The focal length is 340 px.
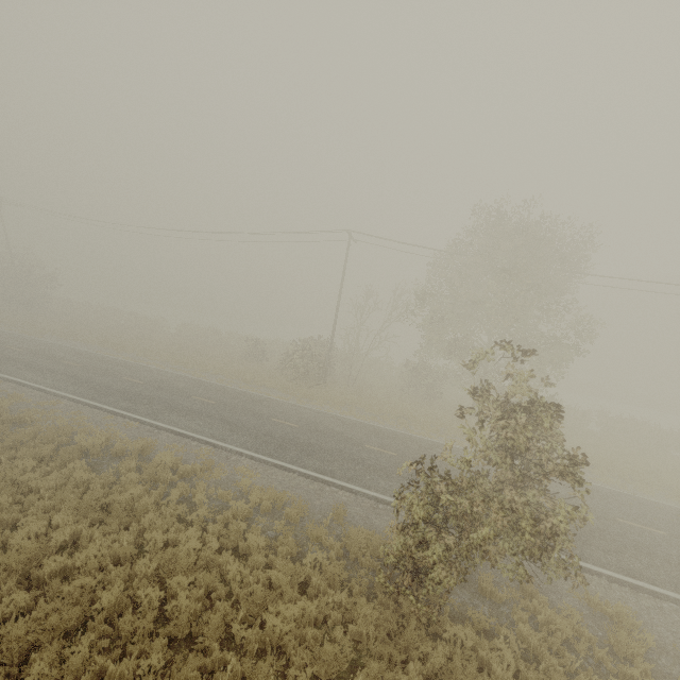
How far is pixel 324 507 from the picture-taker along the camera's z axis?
11.2 m

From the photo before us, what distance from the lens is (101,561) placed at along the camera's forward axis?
7.66 m

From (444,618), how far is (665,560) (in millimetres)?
8718

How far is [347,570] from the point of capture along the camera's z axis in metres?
8.74

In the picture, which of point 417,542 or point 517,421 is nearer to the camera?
point 417,542

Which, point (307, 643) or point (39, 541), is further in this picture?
point (39, 541)

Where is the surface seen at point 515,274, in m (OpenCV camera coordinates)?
(9.34, -3.47, 18.06)

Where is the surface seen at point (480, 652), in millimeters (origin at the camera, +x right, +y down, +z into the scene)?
(2884, 6410, 6965)

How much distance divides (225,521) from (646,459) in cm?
2521

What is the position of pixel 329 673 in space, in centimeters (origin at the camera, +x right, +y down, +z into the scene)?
(-18, 605, 618)

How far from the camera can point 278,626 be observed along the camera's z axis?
6.82 m

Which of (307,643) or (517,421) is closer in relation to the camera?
(307,643)

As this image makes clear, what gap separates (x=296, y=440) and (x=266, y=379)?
10009 millimetres

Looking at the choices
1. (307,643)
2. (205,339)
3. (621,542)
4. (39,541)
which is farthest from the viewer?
(205,339)

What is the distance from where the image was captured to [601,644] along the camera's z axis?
303 inches

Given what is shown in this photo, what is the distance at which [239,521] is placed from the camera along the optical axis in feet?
30.4

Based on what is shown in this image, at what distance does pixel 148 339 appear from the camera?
3294 cm

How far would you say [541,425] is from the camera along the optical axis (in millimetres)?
8023

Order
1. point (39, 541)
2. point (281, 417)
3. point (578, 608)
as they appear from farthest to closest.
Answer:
point (281, 417) > point (578, 608) > point (39, 541)

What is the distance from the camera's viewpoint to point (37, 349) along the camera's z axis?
23.5 m

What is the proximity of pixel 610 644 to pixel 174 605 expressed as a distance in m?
9.70
